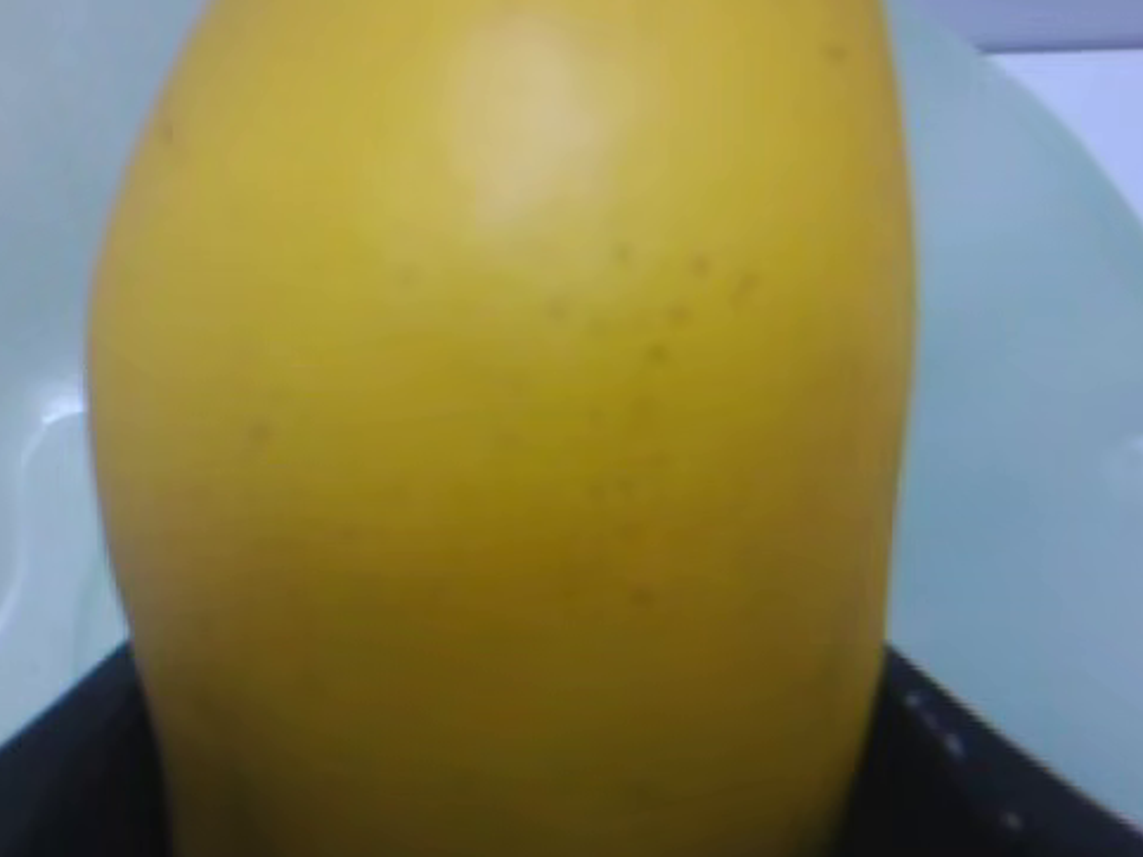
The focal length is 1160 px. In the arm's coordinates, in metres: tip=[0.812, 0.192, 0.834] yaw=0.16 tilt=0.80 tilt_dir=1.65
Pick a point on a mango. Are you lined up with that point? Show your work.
Mango: pixel (514, 455)
Where the gripper would land if lowered vertically: (498, 695)
Offset right in the picture ≈ -0.005 m
Offset up in the picture ≈ 0.003 m
Picture right, in the arm's axes = (cos(yaw), sin(yaw)) = (cos(0.16), sin(0.16)) = (0.987, 0.159)
Picture up, in the arm's axes = (-sin(yaw), cos(yaw)) = (-0.159, 0.987)
Move = offset right × picture right + offset up × picture up = -0.005 × (0.987, 0.159) + 0.003 × (-0.159, 0.987) = (-0.005, 0.002) m
Goal = tip + move = (0.812, 0.192) + (-0.005, 0.002) = (0.807, 0.194) m
Length of the move = √((-0.005)² + 0.002²) = 0.005 m
Lined up (within 0.02 m)? 0.005 < 0.02, so yes
